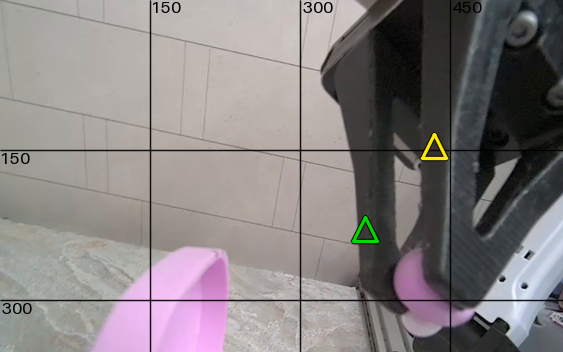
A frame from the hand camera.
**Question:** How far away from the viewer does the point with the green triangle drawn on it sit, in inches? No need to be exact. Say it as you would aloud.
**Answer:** Four inches

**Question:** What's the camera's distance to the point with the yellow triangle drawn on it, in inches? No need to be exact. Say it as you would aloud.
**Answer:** Four inches

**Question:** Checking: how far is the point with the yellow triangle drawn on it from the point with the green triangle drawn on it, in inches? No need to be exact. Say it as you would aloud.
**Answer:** One inch

